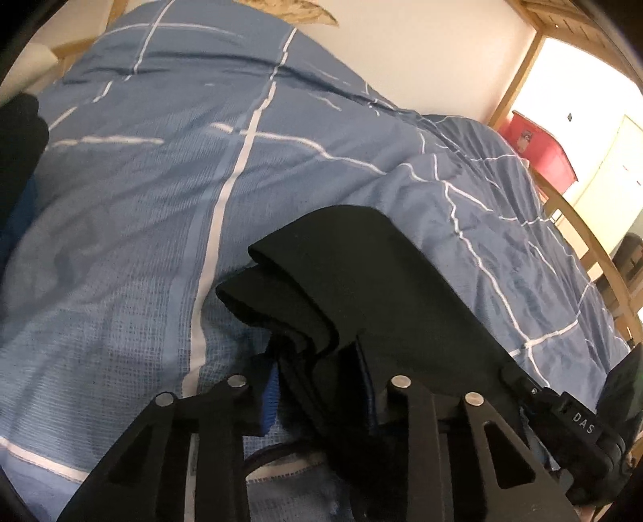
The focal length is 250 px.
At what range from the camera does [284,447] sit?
0.09 metres

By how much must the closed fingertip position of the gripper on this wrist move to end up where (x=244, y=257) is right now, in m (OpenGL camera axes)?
(-0.046, 0.044, -0.022)

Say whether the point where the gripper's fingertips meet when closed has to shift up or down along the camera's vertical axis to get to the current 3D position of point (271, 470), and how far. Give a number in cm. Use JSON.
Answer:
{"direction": "down", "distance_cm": 4.9}

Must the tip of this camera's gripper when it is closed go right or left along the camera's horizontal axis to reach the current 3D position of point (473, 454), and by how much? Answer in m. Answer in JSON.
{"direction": "right", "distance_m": 0.042}

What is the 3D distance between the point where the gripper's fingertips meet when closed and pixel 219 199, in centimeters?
12.4

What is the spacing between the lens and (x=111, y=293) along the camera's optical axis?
0.308ft

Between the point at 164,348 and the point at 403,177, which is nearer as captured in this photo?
the point at 164,348

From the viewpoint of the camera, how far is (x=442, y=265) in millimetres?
226

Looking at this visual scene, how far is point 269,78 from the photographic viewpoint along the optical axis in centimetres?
43.2

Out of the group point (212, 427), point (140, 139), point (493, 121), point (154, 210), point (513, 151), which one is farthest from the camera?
point (493, 121)

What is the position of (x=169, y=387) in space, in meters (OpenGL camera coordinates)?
(-0.064, -0.050, -0.084)

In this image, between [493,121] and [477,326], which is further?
[493,121]

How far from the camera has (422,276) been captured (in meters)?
0.16

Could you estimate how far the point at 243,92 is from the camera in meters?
0.28

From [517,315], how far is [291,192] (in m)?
0.29

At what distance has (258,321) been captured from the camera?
10.6 cm

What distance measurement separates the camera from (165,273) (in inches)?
4.69

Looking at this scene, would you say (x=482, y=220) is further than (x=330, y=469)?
Yes

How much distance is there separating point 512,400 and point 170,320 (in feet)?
0.78

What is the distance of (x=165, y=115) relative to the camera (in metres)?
0.19

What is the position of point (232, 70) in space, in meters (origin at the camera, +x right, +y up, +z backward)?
(-0.188, 0.444, -0.379)

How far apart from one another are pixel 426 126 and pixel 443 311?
0.84m

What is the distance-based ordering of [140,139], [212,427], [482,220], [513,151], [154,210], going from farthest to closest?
[513,151] > [482,220] > [140,139] > [154,210] > [212,427]

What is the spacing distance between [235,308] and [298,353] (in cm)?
3.6

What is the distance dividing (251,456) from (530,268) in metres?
0.46

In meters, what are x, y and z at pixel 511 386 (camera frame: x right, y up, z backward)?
(0.151, -0.089, -0.133)

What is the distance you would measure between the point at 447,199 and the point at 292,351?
344 millimetres
